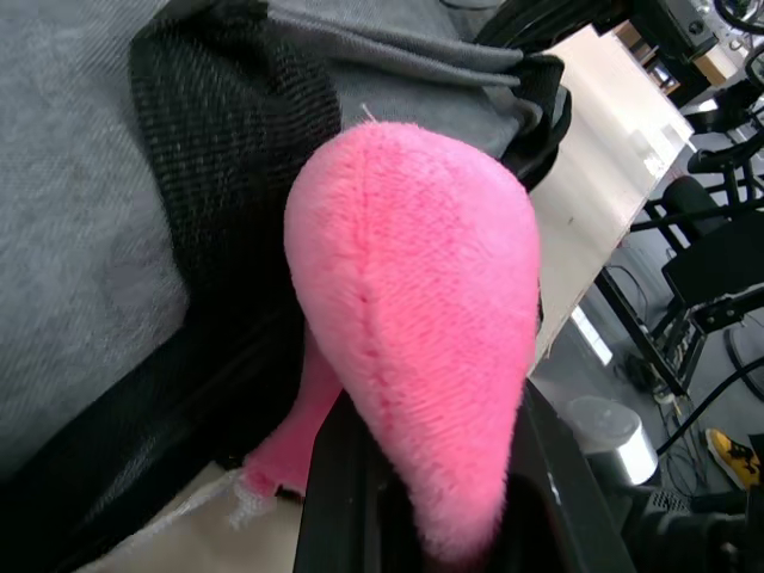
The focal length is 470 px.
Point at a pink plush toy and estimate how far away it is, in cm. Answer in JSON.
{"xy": [412, 238], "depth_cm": 5.7}
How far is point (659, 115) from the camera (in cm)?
56.8
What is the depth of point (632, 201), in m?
0.389
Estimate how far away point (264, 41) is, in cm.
7.7
